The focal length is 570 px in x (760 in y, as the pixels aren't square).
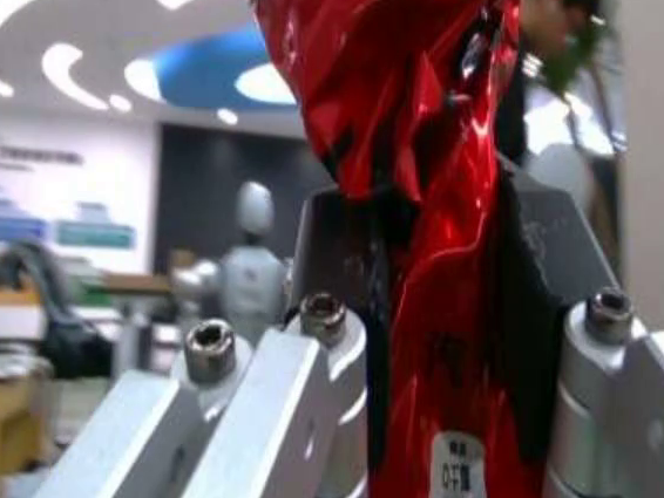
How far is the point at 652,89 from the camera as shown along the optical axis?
1.85m

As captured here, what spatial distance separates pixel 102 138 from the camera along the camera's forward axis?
578.4 cm

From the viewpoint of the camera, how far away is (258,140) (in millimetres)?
6000

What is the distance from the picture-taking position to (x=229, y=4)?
4.17m

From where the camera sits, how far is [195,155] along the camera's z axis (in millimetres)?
5930

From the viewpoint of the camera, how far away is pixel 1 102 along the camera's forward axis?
18.337ft

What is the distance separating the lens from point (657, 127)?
1.89 meters
